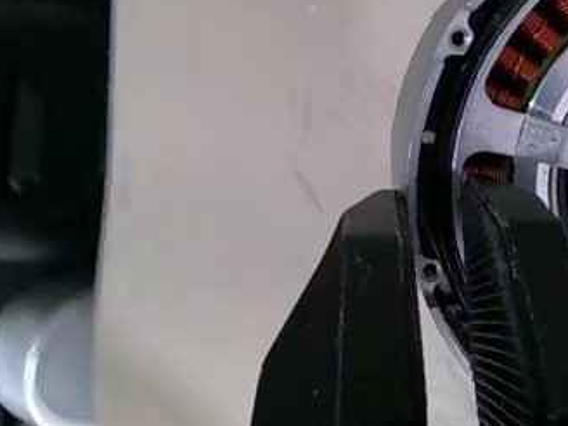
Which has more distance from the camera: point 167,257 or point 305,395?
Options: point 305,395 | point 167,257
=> point 167,257
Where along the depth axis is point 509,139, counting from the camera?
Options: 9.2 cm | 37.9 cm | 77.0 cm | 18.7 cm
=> 9.2 cm
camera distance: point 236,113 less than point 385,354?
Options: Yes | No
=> No
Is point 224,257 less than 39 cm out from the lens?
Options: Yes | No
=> Yes
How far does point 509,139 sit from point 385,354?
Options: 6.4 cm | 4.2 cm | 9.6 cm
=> 4.2 cm
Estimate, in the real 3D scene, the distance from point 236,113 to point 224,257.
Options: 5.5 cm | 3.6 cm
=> 3.6 cm
